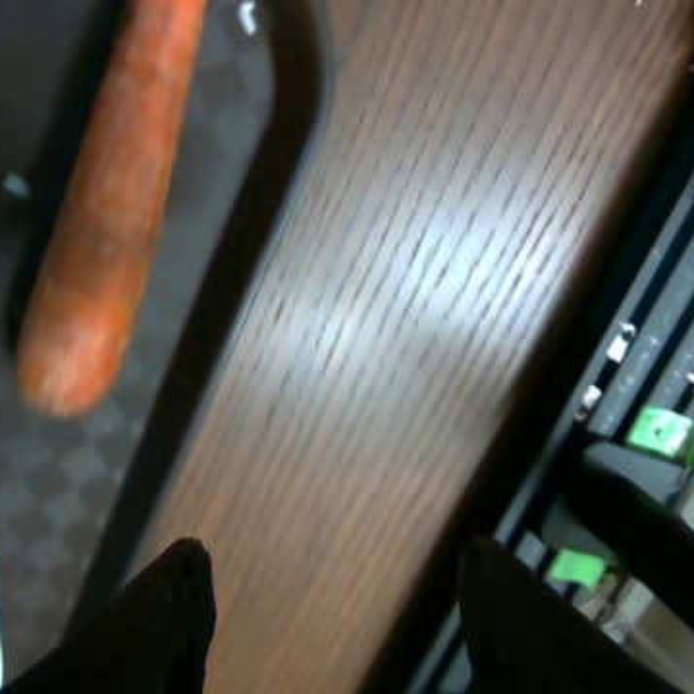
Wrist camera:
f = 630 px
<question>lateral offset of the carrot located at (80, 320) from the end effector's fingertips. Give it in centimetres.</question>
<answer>left 6.2cm</answer>
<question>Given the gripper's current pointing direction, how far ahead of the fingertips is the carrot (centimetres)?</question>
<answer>about 7.4cm</answer>
